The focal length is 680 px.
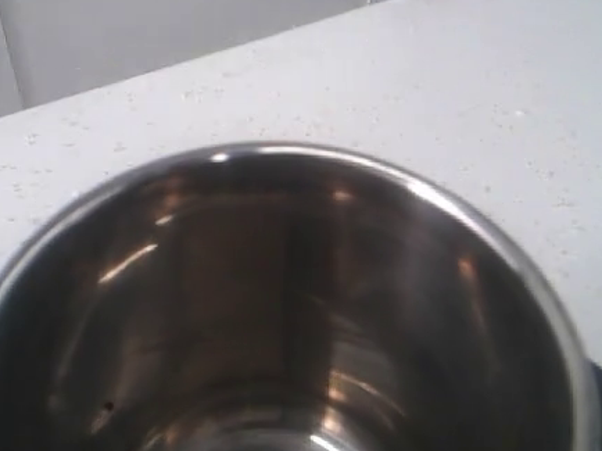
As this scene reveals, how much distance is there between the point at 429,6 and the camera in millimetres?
446

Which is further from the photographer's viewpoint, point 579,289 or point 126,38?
point 126,38

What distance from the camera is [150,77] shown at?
36.8cm

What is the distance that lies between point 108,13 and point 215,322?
756 mm

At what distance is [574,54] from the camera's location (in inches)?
15.71

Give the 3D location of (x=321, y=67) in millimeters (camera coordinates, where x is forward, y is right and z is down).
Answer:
(380, 11, -89)

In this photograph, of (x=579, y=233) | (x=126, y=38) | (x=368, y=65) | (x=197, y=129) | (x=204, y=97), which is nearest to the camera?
(x=579, y=233)

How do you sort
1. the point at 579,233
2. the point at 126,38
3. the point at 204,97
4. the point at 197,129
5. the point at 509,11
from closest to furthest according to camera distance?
the point at 579,233 → the point at 197,129 → the point at 204,97 → the point at 509,11 → the point at 126,38

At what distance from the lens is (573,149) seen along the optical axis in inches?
12.85

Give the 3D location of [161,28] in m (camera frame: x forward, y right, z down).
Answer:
(0.850, -0.178, -0.252)

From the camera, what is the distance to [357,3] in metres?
1.05

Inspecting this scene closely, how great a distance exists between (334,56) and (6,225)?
20.7cm

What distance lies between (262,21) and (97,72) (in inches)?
10.02

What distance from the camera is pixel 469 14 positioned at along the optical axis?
438 mm

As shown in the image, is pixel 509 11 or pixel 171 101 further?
pixel 509 11

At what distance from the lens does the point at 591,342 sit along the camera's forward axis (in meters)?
0.24

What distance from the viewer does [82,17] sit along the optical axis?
0.77m

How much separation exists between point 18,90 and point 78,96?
48.5 centimetres

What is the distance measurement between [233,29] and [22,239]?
0.71 m

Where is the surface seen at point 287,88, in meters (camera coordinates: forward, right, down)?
(0.362, -0.007, -0.074)

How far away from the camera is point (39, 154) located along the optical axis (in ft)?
1.02

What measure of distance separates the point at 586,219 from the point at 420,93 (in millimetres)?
112

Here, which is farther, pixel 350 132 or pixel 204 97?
pixel 204 97
